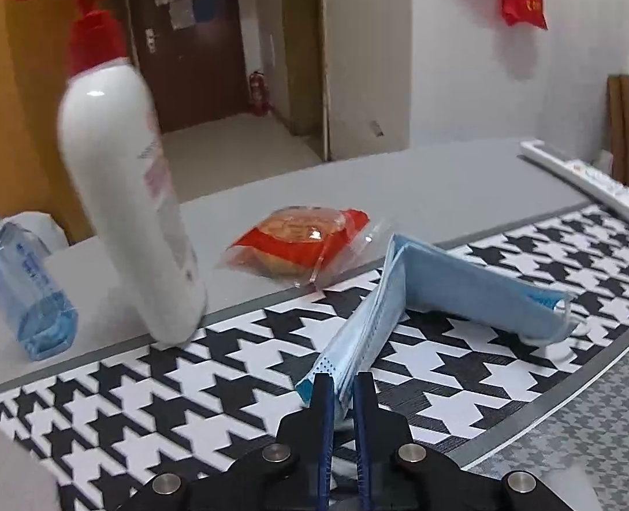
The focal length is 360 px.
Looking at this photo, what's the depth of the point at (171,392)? 6.4in
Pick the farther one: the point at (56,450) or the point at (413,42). the point at (413,42)
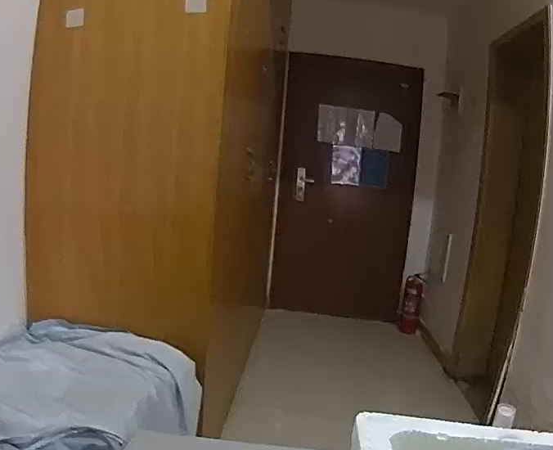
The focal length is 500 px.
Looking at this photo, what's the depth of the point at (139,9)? 53.0in
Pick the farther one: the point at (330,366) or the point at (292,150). the point at (292,150)
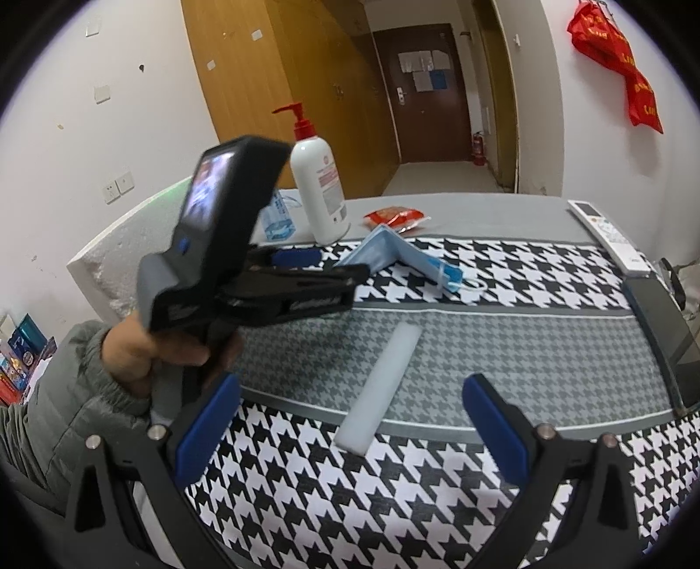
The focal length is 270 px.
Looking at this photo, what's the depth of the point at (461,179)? 101.0in
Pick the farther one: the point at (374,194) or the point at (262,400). the point at (374,194)
